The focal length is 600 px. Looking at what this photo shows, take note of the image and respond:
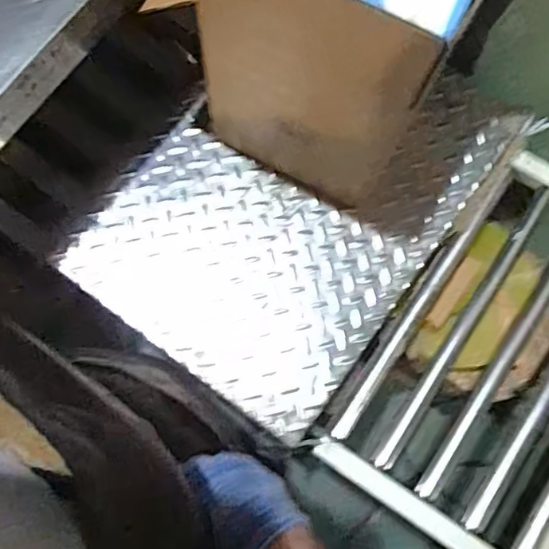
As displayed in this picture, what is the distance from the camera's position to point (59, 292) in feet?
3.06

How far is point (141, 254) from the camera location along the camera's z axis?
3.109 feet

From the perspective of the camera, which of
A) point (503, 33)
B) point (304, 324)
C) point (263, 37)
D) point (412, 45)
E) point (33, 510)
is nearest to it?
point (33, 510)

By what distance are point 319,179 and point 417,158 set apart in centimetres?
16.5

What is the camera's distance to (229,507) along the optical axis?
39.2cm

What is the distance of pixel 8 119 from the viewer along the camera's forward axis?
707 mm

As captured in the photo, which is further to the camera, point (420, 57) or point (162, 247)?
point (162, 247)

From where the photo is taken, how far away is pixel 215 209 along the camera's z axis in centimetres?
96.0

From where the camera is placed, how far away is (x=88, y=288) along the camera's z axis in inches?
36.62

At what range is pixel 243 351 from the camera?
910mm

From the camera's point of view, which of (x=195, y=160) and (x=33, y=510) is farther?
(x=195, y=160)

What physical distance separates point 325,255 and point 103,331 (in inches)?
14.40

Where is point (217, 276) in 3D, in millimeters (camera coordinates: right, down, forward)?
(-88, 3, 939)

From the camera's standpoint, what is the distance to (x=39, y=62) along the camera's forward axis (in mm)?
684

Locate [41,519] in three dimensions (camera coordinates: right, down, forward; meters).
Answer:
(-0.095, 0.099, 0.243)

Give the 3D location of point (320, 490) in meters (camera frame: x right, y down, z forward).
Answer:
(0.104, 0.489, 1.360)

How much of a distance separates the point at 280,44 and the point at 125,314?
1.556 ft

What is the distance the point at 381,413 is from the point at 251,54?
0.84 m

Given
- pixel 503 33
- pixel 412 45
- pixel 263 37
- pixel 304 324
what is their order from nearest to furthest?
pixel 412 45 < pixel 263 37 < pixel 304 324 < pixel 503 33

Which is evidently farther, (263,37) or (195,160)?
(195,160)

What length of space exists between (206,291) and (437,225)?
38.3 cm

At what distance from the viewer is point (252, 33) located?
26.25 inches

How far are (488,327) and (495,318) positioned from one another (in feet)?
0.07
